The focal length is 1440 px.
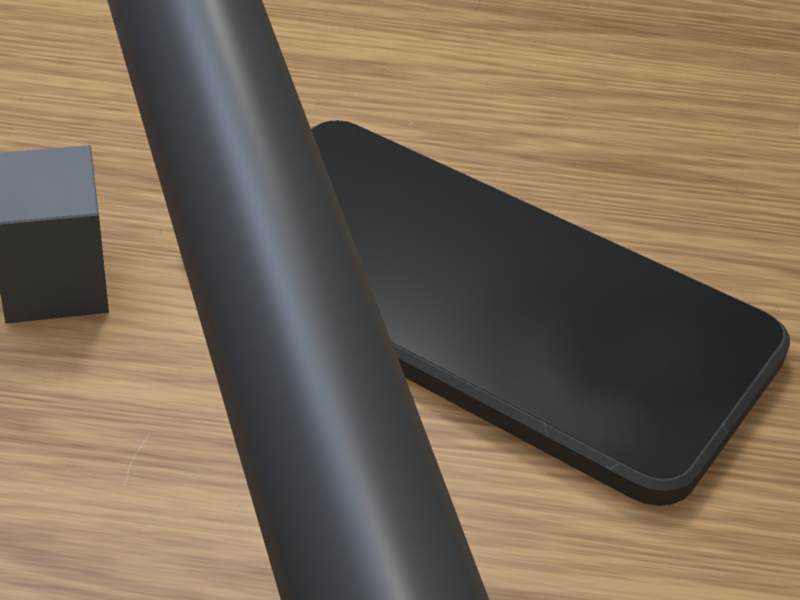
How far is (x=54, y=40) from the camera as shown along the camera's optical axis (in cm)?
43.1

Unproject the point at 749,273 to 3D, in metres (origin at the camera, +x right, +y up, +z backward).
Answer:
(0.090, 0.007, -0.370)

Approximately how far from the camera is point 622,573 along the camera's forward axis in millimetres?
297

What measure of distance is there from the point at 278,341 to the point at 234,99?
1.51 inches

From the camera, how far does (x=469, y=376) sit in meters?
0.325

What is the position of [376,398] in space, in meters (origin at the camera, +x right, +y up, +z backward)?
(-0.003, -0.011, -0.163)

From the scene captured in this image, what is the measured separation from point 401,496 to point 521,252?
207 millimetres

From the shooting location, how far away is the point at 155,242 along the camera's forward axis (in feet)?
1.198

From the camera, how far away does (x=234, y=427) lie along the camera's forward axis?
169 mm

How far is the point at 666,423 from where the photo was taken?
0.318 meters

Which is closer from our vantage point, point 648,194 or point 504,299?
point 504,299

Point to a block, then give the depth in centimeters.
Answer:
(50, 235), 32.5 centimeters

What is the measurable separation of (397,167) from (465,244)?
35 mm

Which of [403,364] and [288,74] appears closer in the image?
[288,74]

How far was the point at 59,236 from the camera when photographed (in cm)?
32.6

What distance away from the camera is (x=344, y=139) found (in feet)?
1.275

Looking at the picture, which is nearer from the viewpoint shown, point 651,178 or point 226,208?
point 226,208

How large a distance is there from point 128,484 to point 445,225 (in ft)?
0.352
